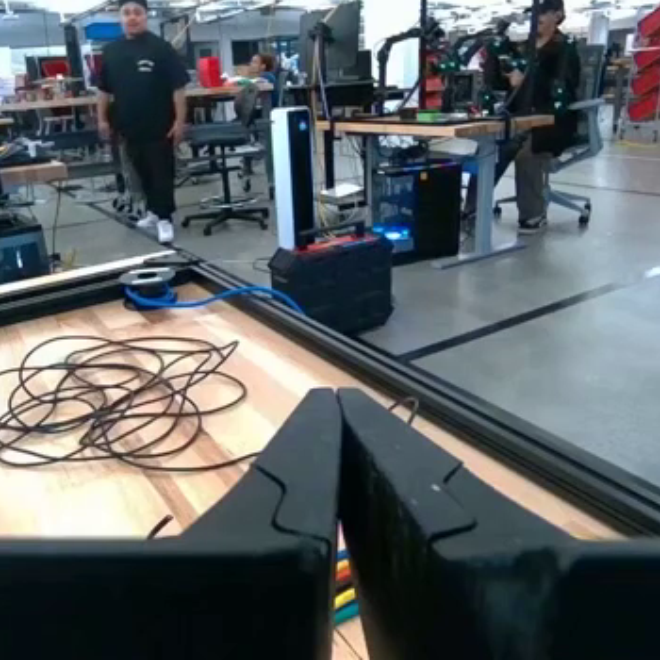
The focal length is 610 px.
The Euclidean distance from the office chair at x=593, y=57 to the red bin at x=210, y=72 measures 252.3 centimeters.
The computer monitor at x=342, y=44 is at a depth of 394.7 centimeters.
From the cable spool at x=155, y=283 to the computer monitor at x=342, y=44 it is 369.8 centimeters.
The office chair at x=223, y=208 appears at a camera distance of 454.4 centimeters.
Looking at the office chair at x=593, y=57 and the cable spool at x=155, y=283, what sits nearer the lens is the cable spool.
